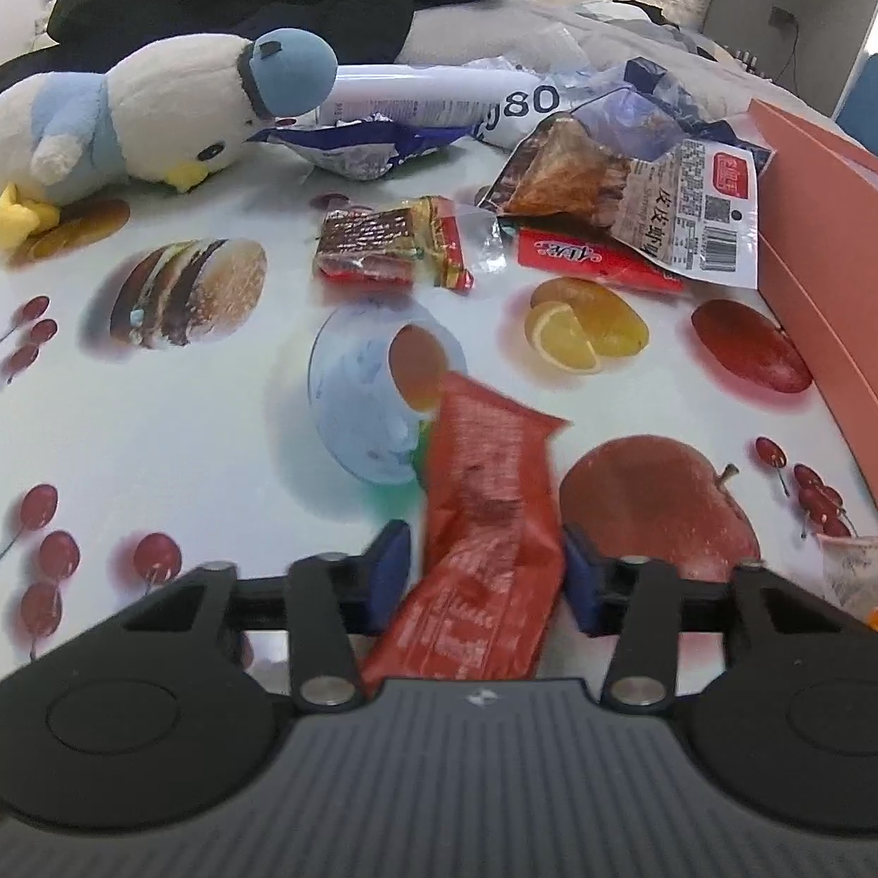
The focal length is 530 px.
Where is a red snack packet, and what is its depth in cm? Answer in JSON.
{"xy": [486, 519], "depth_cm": 14.1}
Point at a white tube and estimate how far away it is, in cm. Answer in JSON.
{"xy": [443, 97], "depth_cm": 38.4}
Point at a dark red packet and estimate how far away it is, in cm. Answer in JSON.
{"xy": [387, 248], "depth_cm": 26.0}
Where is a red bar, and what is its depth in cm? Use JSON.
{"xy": [591, 259], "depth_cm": 30.4}
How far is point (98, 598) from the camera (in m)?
0.128
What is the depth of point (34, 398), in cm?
17.2
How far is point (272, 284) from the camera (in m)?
0.248
